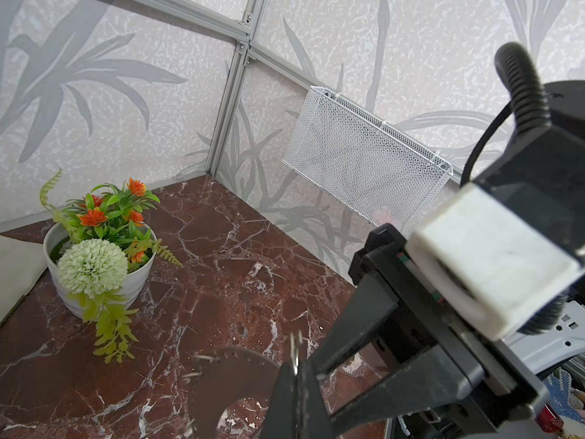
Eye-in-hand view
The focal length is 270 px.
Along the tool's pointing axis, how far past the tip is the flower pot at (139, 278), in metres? 0.255 metres
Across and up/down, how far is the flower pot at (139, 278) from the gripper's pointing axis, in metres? left 0.226 metres; down 0.150 metres
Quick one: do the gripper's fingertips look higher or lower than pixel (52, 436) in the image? higher
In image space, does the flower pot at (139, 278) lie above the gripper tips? yes
